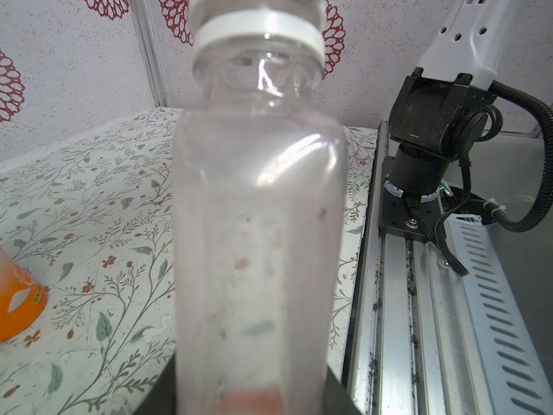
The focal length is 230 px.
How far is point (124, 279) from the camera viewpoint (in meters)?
0.25

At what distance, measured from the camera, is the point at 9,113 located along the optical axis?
446mm

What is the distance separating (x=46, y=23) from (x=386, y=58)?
77.9 centimetres

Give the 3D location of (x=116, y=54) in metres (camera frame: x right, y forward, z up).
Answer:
(-0.477, 0.633, 0.428)

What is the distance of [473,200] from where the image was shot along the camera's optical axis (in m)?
0.36

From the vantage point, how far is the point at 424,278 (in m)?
0.27

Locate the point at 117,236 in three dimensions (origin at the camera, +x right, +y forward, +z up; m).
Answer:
(-0.219, 0.296, -0.037)

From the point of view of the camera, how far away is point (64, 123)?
21.47 inches

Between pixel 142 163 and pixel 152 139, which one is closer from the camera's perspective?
pixel 142 163

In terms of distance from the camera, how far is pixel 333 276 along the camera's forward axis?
25.4 centimetres

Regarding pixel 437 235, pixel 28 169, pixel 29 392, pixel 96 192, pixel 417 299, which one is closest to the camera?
pixel 29 392

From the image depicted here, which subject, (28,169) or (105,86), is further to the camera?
(105,86)

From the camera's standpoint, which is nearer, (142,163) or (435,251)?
(435,251)

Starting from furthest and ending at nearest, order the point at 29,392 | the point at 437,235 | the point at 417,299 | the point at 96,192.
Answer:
the point at 96,192 → the point at 437,235 → the point at 417,299 → the point at 29,392

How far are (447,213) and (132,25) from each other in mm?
910

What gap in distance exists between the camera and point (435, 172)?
1.029 ft

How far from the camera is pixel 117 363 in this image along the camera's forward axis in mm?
186

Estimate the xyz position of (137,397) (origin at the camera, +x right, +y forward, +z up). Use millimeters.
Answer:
(-109, 171, -139)

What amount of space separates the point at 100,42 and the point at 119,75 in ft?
0.29

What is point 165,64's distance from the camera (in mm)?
724

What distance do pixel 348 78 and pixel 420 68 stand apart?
344 millimetres

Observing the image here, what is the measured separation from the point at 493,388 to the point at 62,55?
0.90 metres

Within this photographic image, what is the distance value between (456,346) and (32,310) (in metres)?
0.39
